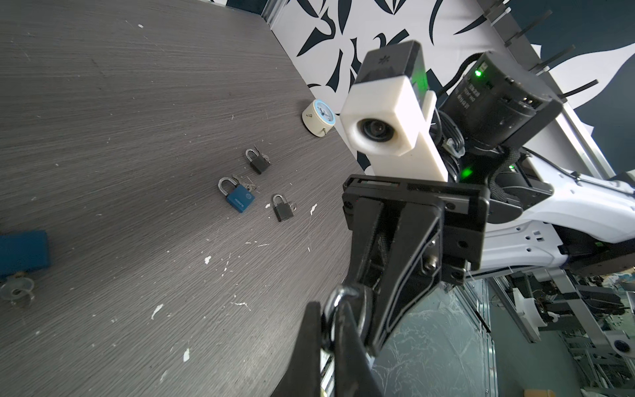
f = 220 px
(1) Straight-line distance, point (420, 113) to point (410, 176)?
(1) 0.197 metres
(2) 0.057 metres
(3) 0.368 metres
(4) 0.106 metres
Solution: 2
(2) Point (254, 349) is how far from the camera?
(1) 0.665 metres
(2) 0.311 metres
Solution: 2
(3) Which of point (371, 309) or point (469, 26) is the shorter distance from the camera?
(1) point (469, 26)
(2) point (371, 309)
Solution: 2
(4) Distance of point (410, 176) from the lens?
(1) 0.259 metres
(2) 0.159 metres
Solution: 2
